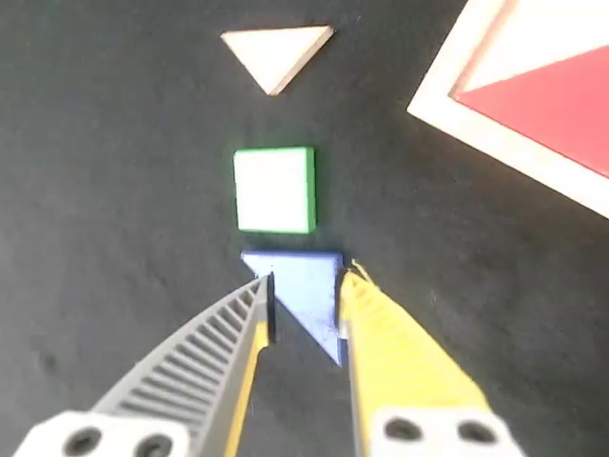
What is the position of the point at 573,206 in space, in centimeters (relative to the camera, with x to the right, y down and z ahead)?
(9.3, -0.6, 14.5)

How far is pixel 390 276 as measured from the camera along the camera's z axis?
17.7 cm

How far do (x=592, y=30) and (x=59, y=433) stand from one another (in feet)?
0.573

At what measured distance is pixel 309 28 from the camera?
176 mm

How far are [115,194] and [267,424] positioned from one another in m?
0.146

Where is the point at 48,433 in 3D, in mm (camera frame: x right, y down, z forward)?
(-40, 34, 70)

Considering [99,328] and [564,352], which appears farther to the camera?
[99,328]

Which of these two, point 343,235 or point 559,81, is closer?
point 559,81

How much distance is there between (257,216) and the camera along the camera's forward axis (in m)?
0.190

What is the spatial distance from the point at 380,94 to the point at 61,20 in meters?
0.188

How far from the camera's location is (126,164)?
0.234m

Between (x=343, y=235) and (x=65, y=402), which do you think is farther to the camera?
(x=65, y=402)

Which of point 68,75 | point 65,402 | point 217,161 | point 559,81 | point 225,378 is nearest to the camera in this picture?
point 225,378

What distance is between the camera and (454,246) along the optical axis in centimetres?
16.4

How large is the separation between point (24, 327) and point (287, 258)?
21.8cm

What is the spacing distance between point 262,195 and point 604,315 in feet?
0.436

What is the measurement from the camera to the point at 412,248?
0.171 metres

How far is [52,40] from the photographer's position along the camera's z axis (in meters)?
0.245

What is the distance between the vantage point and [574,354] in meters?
0.152

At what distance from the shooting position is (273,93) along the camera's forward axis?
0.185 m

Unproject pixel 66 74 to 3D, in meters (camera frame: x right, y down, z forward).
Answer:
(-0.128, -0.083, 0.244)

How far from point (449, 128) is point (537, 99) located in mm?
28

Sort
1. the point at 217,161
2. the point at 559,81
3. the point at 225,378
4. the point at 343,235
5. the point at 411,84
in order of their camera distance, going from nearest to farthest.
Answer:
the point at 225,378 → the point at 559,81 → the point at 411,84 → the point at 343,235 → the point at 217,161
